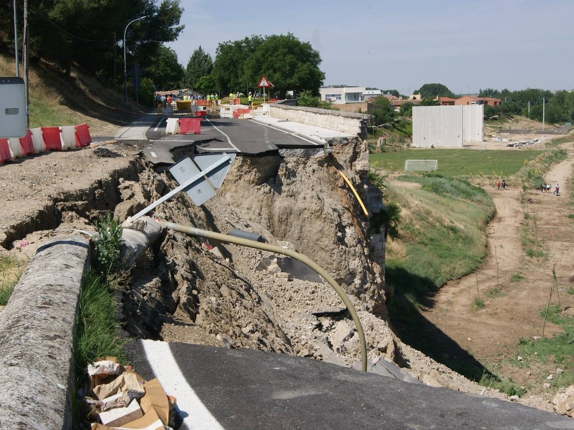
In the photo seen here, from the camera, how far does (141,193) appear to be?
12.0 meters

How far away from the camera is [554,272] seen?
100 ft

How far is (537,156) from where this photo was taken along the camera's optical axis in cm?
7515

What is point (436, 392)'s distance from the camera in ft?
14.2

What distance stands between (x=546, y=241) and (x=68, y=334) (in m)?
38.0

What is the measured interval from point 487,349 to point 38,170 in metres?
16.0

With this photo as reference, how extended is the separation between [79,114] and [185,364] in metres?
31.2

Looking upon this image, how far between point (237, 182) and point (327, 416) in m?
12.6

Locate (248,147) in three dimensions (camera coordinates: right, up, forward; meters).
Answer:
(-1.13, 1.99, 18.03)

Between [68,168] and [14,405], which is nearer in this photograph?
[14,405]

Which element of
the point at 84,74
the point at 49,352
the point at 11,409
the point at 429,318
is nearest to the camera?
the point at 11,409

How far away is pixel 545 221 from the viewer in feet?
141

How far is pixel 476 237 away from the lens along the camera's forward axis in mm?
37180

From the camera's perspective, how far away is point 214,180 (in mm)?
6949

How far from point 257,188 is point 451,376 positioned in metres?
7.00

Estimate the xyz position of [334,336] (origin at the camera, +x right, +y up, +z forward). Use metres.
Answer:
(0.77, -1.97, 9.91)

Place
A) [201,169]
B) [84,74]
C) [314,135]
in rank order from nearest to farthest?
1. [201,169]
2. [314,135]
3. [84,74]

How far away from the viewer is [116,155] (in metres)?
15.4

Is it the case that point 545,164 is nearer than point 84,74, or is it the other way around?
point 84,74

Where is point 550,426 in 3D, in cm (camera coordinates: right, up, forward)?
(163, -132, 378)

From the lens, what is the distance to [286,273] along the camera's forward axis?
38.8 feet

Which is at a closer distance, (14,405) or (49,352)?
(14,405)

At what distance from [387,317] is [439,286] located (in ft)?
38.5
